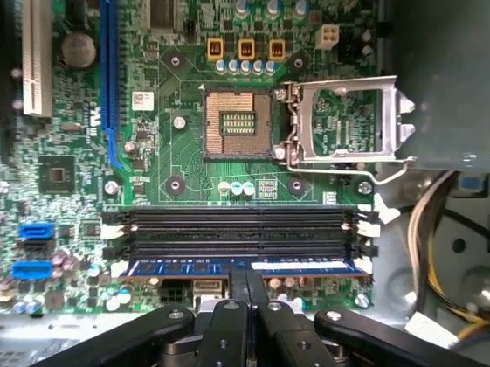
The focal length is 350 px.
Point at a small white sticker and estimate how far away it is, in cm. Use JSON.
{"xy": [142, 100], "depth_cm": 21.0}
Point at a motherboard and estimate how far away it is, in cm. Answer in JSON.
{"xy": [203, 162], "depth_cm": 21.3}
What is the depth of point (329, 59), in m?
0.213
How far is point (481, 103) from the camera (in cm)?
14.3
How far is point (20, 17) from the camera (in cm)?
20.2
